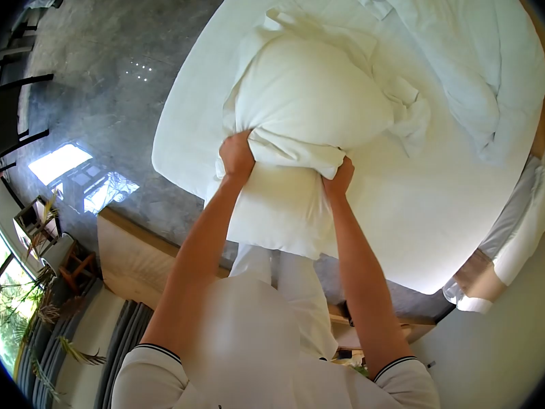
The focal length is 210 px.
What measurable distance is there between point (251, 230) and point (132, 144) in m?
1.113

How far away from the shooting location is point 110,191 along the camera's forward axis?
242.4 cm

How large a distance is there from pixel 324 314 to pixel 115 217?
1.612 meters

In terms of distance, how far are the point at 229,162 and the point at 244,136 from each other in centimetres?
7.0

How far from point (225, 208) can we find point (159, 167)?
1.202 feet

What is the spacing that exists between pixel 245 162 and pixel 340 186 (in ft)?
0.763

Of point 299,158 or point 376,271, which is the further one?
point 299,158

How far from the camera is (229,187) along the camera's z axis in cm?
44.5

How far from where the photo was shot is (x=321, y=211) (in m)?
0.547

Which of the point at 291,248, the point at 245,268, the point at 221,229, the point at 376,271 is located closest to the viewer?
the point at 376,271

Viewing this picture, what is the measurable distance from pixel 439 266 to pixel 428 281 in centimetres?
13.6

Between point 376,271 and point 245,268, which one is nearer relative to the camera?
point 376,271

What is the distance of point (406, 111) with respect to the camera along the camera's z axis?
1.517ft

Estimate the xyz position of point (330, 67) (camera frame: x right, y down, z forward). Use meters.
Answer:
(0.116, -0.277, 0.344)

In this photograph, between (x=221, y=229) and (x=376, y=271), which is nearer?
(x=376, y=271)

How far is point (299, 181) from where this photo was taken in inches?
19.71

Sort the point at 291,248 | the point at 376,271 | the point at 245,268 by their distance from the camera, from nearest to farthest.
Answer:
1. the point at 376,271
2. the point at 291,248
3. the point at 245,268

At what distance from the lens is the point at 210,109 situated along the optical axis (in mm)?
518

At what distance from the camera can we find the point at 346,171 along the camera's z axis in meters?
0.502

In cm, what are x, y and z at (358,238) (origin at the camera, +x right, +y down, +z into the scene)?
(18.2, 7.2, 41.3)

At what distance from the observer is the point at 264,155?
457 millimetres

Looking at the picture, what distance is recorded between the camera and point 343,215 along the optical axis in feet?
1.510

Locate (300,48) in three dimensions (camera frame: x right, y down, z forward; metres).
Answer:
(0.055, -0.312, 0.330)
